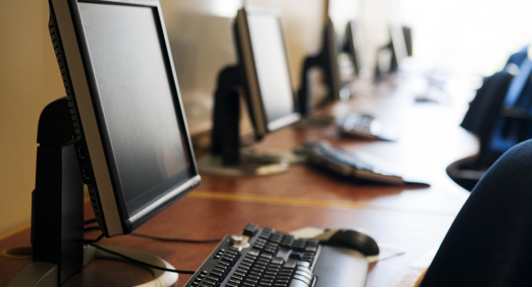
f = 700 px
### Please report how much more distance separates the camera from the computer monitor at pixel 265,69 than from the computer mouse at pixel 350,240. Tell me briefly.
Around 0.43 m deeper.

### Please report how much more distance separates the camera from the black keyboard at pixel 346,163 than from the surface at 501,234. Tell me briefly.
Around 0.58 m deeper.

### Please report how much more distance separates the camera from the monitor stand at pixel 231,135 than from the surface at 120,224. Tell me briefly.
Around 0.64 m deeper.

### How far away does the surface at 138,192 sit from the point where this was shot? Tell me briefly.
It's about 1.13 m away.

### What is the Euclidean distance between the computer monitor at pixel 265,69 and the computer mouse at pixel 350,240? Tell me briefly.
Estimated: 0.58 m.

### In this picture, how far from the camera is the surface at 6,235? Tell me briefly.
About 1.29 m from the camera.

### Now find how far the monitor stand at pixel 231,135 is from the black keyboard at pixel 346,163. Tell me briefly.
Straight line: 0.29 m.

